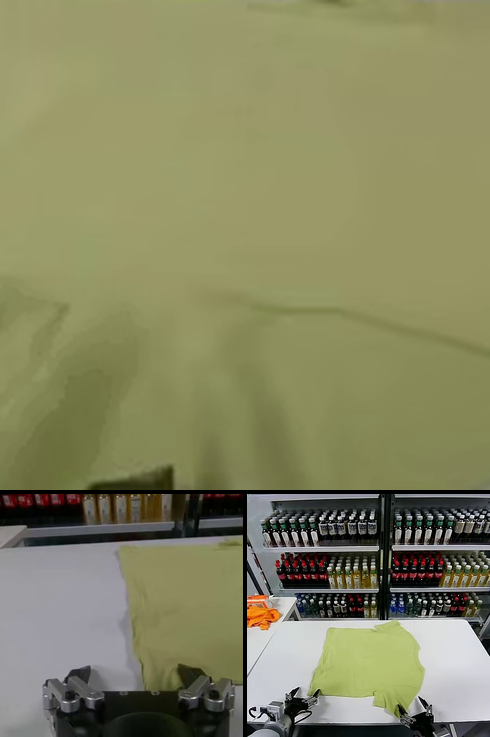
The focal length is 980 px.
Input: What is the distance between the camera and the sleeve seen at <198, 397> in cm? Just the number.
Output: 26.3
Input: Let me know the depth of point <268, 168>. (Unit: cm) Just the number.
Output: 41.0
Input: How much distance separates the camera from point <19, 212> in cm? Just the number.
Output: 37.8
